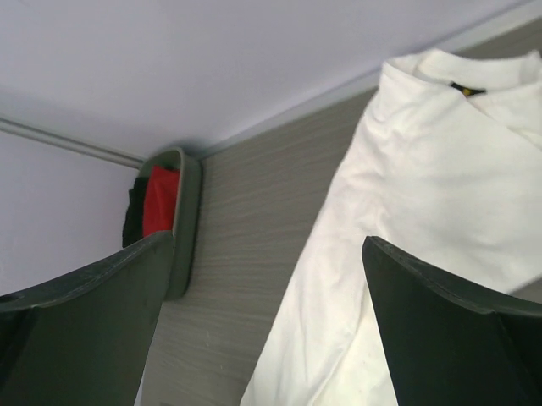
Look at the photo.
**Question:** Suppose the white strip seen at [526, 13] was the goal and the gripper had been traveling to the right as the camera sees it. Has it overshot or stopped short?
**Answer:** stopped short

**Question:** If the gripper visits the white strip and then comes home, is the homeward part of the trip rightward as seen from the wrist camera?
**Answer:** no

